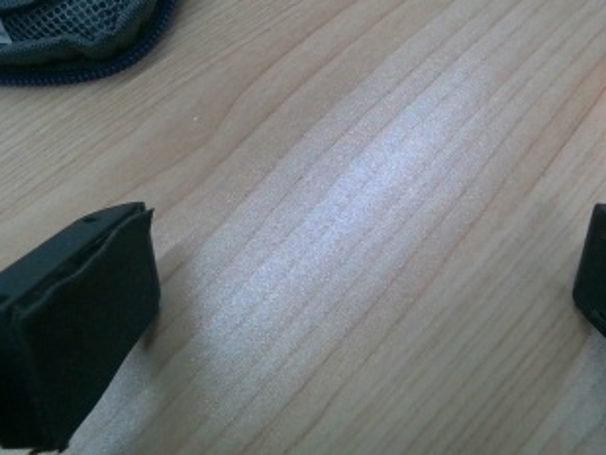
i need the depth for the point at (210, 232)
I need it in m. Approximately 0.105 m.
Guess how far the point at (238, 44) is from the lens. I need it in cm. Approximately 12.7 cm.
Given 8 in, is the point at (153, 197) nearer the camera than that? Yes.
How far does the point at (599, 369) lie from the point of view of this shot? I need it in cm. Approximately 8.7 cm.
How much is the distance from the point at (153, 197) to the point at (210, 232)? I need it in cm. Approximately 1.8 cm.
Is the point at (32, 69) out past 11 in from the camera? No.
